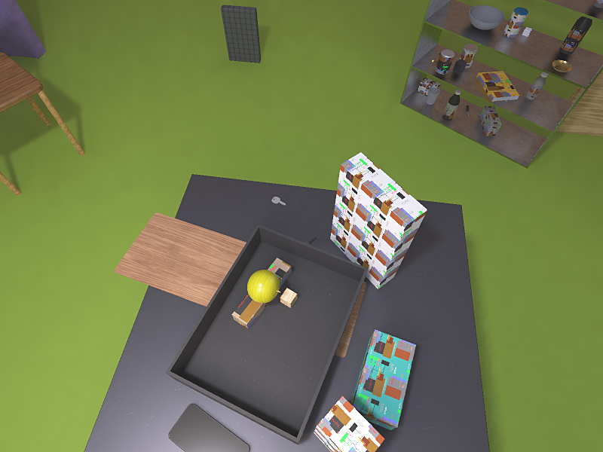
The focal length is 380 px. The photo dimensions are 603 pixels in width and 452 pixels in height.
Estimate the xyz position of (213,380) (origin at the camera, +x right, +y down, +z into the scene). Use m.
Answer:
(-0.194, 0.342, 0.828)

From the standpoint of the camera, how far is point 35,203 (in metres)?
1.958

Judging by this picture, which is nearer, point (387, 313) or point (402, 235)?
point (402, 235)

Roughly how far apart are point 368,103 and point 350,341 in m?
1.884

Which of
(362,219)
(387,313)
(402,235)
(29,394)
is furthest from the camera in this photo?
(29,394)

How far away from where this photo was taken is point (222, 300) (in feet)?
2.980

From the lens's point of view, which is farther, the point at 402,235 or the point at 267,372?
the point at 267,372

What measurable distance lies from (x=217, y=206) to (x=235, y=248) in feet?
0.499

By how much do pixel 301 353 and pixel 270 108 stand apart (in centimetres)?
184.2

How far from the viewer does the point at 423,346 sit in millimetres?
875

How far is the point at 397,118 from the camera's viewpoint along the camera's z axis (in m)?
2.334

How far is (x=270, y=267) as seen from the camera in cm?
93.8

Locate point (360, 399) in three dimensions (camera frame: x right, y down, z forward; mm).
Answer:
(118, 347, 750)

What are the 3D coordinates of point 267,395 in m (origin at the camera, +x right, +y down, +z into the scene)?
(-0.073, 0.367, 0.814)

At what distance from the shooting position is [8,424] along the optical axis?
4.617 ft

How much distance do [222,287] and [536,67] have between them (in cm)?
178.8

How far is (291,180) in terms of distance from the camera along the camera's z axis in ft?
6.753

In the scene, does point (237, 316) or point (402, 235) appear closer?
point (402, 235)

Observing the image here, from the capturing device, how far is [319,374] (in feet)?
2.747

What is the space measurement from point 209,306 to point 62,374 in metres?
1.078

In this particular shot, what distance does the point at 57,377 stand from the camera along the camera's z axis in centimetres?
149.8

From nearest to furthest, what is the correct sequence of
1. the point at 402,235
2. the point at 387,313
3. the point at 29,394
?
the point at 402,235
the point at 387,313
the point at 29,394

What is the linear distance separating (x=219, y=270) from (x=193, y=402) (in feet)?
1.036
